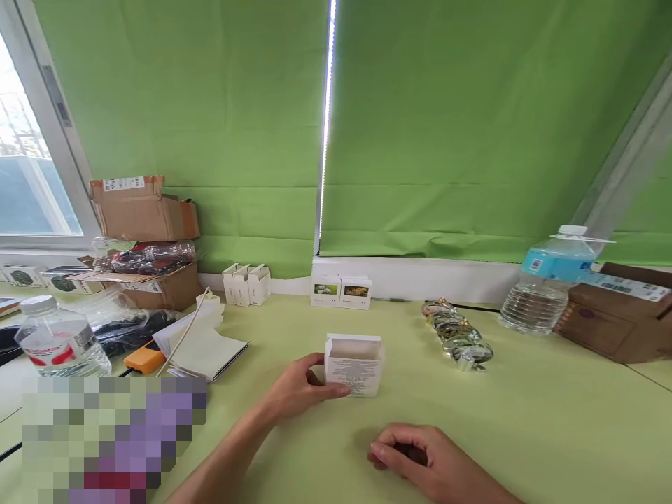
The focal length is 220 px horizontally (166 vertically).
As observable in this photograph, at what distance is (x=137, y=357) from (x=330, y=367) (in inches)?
13.81

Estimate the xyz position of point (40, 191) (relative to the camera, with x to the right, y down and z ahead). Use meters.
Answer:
(-1.324, -0.360, 0.735)

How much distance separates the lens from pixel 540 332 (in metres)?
0.62

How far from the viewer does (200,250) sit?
620 mm

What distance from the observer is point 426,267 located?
2.257ft

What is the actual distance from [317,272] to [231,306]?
0.901 ft

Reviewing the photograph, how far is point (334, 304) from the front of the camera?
611 millimetres

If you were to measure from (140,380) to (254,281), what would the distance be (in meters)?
0.33

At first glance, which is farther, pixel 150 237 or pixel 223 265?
pixel 223 265

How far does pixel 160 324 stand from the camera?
420mm

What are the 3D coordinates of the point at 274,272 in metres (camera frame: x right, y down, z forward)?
(-0.183, 0.082, 0.629)

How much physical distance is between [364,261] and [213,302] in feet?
1.41

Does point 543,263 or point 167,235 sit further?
point 543,263

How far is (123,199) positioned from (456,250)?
0.96m

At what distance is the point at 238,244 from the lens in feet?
2.02

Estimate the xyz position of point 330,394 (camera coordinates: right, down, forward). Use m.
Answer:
(-0.010, 0.264, 0.319)

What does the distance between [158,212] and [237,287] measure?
1.056 ft

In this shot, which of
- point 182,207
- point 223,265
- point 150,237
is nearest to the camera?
point 150,237

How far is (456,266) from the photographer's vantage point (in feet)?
2.29

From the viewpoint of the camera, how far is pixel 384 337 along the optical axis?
1.756 ft

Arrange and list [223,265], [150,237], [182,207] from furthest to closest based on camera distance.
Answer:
1. [223,265]
2. [182,207]
3. [150,237]

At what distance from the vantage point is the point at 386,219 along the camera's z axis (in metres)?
0.71
